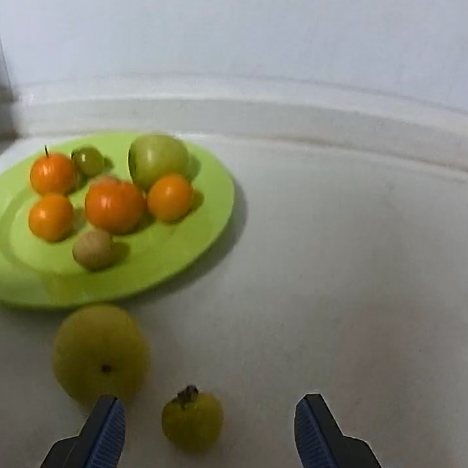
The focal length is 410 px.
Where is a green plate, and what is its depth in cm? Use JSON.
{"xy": [8, 231], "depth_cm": 29.3}
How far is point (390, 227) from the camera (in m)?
0.299
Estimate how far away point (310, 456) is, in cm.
10.1
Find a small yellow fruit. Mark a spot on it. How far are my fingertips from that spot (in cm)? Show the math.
Where the fingertips would meet: at (212, 406), depth ~ 12.9 cm
Small yellow fruit: at (193, 419), depth ~ 17.1 cm
Forward = object depth - fingertip depth = 17.1 - 12.9 = 4.2 cm
Right of the fingertips ~ -0.8 cm
Down from the fingertips ~ 1.8 cm
Distance = sqrt(forward**2 + right**2 + down**2) = sqrt(4.2**2 + (-0.8)**2 + 1.8**2) = 4.6 cm
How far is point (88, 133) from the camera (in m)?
0.420
